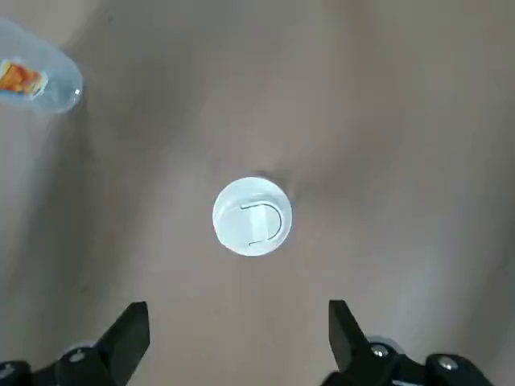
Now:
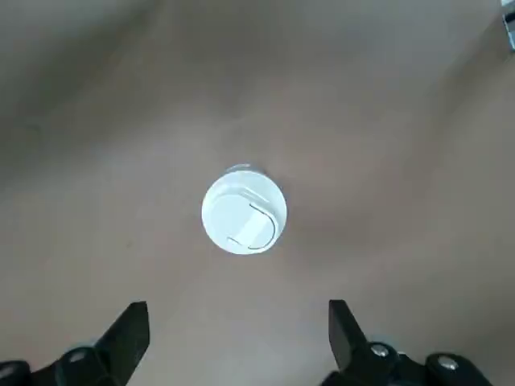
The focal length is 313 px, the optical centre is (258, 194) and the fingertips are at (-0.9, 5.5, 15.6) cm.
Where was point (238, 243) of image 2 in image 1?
[259, 241]
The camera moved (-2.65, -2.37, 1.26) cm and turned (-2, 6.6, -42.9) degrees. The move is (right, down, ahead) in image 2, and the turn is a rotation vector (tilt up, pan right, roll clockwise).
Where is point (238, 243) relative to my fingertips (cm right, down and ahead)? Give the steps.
In image 1: (259, 241)
Lens distortion: small
With the camera's turn undone = (259, 241) rotated by (2, -6.6, 42.9) degrees = (197, 206)
Parallax in x = 197 − 238 = -41 px
Pixels from centre = 197 − 258 = -61 px
Depth = (focal length × move right − pixels from centre × move ahead) ÷ parallax = (313 × (-2.65) − (-61) × 1.26) ÷ (-41) = (-829.45 − (-76.86)) ÷ (-41) = -752.59 ÷ (-41) = 18.4 cm
Right of the camera = (x − centre x) × depth ÷ focal length = (238 − 258) × 18.4 ÷ 313 = -1.2 cm
Down from the camera = (y − centre y) × depth ÷ focal length = (243 − 194) × 18.4 ÷ 313 = 2.9 cm
Offset = (right, down, depth) − fingertips = (-1.2, 2.9, 18.4) − (-0.9, 5.5, 15.6) = (-0.3, -2.6, 2.8) cm
Between the fingers? no
